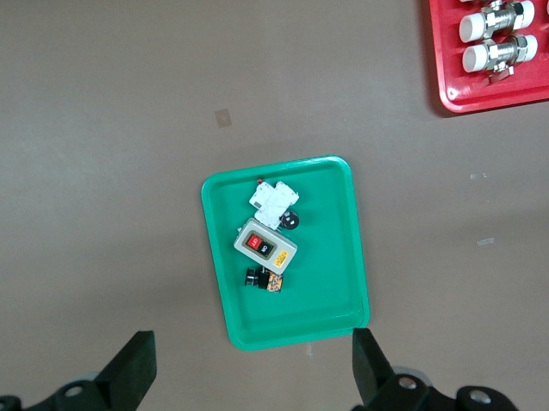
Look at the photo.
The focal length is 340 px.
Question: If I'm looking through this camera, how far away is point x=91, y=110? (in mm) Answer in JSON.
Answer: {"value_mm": 585}

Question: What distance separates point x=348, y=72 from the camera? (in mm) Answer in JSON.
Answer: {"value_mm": 583}

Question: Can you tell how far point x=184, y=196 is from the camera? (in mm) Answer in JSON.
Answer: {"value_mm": 606}

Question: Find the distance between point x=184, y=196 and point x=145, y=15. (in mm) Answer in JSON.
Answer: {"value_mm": 314}

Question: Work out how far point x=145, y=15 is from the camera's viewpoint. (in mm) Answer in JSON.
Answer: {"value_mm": 567}

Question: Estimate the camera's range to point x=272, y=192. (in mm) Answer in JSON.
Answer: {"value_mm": 576}

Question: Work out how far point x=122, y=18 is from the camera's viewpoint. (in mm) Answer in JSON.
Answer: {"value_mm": 567}

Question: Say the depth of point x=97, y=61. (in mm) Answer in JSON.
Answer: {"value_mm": 575}

